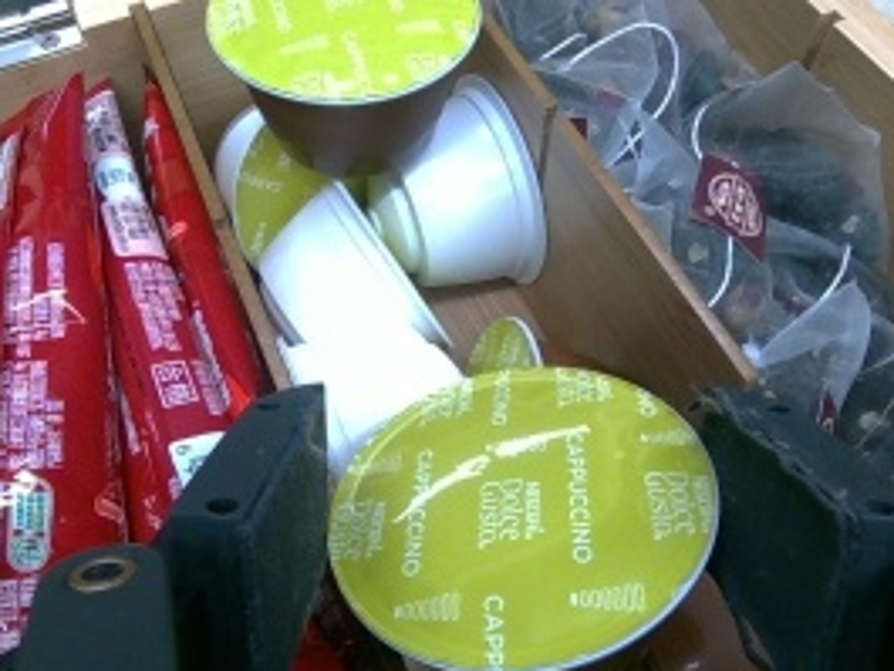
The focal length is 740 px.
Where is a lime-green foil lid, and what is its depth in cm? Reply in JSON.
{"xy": [527, 497], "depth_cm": 9.1}
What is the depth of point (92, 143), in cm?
15.5
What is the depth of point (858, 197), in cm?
15.5
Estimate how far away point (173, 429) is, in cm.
11.9
